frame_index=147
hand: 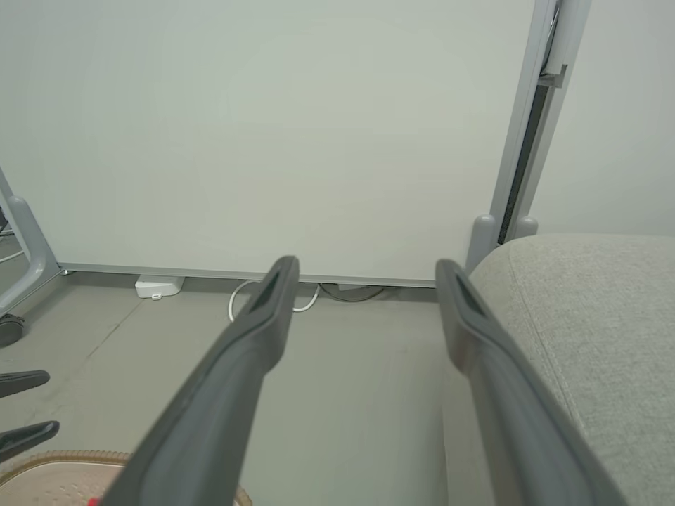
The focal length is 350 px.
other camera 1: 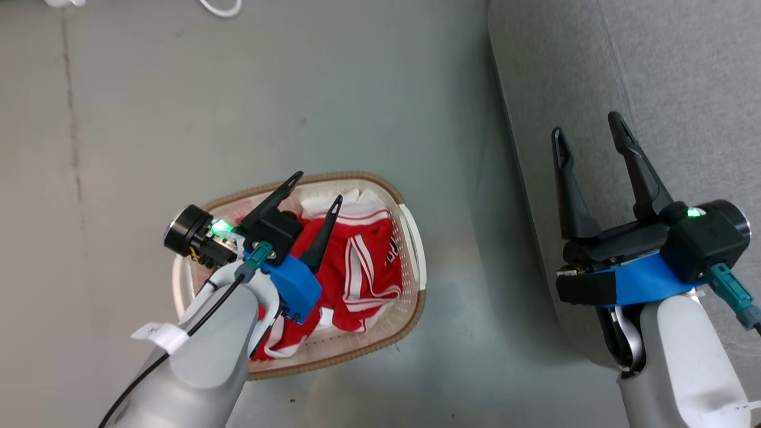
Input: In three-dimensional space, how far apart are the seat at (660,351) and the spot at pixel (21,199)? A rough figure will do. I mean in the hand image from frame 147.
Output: I'd say 104 centimeters.
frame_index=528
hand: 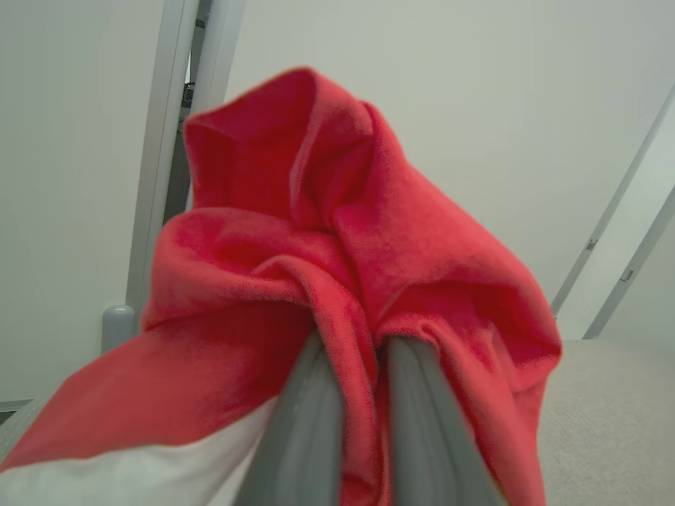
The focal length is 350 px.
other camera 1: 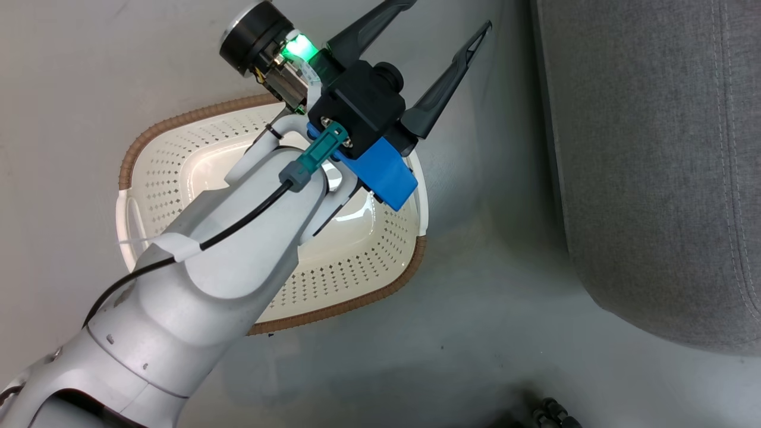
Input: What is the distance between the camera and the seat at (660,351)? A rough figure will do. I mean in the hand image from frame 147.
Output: Somewhere near 20 centimeters.
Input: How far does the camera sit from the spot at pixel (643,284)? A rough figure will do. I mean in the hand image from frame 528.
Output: 78 centimeters.
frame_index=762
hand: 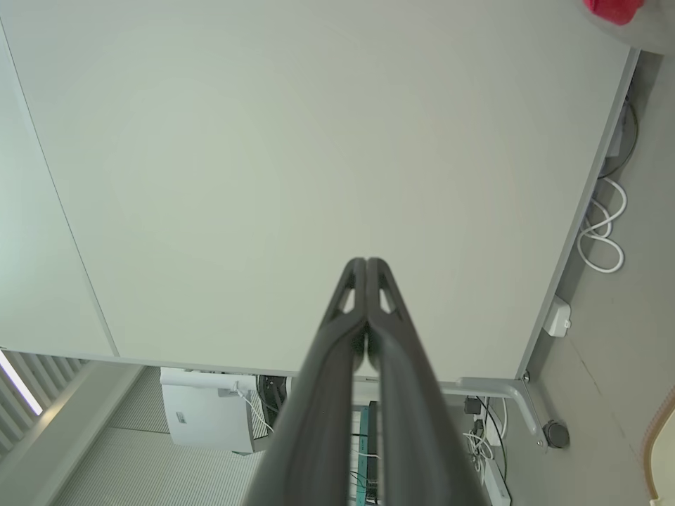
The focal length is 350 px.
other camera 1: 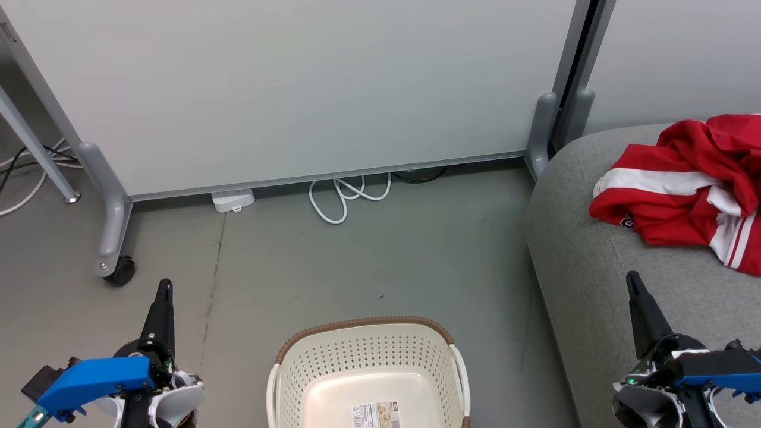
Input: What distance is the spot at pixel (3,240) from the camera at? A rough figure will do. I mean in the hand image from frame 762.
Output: It's roughly 89 centimeters from the lens.
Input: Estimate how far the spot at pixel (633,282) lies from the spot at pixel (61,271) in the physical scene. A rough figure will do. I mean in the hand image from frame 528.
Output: That's roughly 116 centimeters.
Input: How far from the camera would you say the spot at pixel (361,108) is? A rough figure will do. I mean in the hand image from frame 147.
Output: The camera is 56 centimeters from the spot at pixel (361,108).
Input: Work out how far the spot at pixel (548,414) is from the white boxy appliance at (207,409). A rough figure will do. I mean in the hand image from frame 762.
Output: About 117 centimeters.
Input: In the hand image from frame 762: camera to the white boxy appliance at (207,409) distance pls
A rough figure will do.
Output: The white boxy appliance at (207,409) sits about 134 centimeters away.
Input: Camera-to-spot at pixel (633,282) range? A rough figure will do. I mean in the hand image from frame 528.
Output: I'd say 80 centimeters.
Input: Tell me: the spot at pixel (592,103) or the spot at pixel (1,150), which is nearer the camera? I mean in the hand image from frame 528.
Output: I'd say the spot at pixel (1,150).
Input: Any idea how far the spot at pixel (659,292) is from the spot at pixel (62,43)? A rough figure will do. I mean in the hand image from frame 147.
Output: Close to 86 centimeters.
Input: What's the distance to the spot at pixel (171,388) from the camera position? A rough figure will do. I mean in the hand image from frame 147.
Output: I'd estimate 63 centimeters.
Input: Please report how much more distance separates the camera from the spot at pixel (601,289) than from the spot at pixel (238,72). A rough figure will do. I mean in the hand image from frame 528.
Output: by 44 centimeters
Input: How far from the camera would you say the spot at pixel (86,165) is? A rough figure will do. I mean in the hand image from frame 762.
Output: Its depth is about 76 centimeters.
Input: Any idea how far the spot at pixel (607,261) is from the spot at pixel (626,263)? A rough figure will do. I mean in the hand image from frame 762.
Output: About 6 centimeters apart.
